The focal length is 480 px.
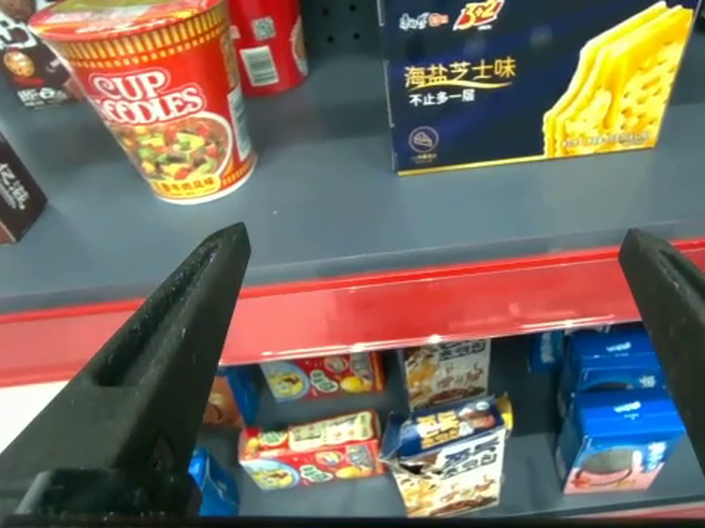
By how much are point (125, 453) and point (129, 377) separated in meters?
0.018

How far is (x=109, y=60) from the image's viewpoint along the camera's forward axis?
0.235 metres

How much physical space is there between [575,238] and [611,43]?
0.108m

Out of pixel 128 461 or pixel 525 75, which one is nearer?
pixel 128 461

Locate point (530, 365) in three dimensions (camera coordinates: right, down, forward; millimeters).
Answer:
(252, 144, 650)

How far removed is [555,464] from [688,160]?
0.423 metres

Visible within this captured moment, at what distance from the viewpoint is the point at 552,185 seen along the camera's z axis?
270 mm

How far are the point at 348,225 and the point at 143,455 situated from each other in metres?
0.203

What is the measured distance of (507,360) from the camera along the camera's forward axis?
66.5 cm

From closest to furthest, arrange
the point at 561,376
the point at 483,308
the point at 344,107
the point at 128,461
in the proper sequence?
the point at 128,461
the point at 483,308
the point at 344,107
the point at 561,376

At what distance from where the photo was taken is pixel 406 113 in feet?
0.880

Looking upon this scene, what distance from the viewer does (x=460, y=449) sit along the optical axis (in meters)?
0.440

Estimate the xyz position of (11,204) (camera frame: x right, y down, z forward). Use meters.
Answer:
(-0.202, -0.035, 0.302)

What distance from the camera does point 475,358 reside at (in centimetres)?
58.0

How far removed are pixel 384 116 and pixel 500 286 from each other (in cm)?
17.6

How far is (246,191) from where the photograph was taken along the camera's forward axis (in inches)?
12.11

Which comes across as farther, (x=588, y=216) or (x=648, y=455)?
(x=648, y=455)

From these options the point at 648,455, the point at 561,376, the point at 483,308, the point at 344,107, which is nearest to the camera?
the point at 483,308

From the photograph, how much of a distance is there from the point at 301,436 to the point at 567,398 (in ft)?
1.063

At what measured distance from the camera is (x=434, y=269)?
0.788 feet

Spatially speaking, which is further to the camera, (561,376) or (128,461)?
(561,376)

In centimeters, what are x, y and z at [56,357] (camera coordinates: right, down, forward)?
(-15.7, 5.0, 26.8)

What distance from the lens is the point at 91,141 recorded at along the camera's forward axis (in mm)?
388
